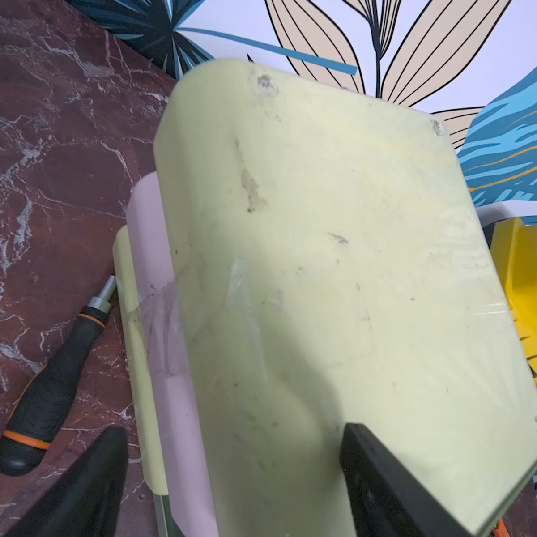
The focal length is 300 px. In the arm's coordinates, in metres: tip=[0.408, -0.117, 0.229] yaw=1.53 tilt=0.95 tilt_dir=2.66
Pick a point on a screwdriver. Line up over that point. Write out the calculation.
Screwdriver: pixel (44, 405)
Going straight down, the gripper lands at: (217, 433)
Error right in the image ≈ -0.052 m
Error up in the image ≈ 0.003 m
Image right, in the arm's axes = (cos(yaw), sin(yaw)) = (cos(1.53), sin(1.53)) = (0.041, 0.999)
Image up, in the arm's axes = (-sin(yaw), cos(yaw)) = (-0.999, 0.041)
Move = error right · image right + error up · image up = -0.052 · (0.041, 0.999) + 0.003 · (-0.999, 0.041) = (-0.005, -0.052) m
Goal = tip + move = (0.408, -0.117) + (-0.005, -0.052) = (0.403, -0.169) m
Length of the move = √((-0.005)² + (-0.052)²) = 0.052 m
Lined up already (within 0.02 m)? 0.052 ≥ 0.02, so no
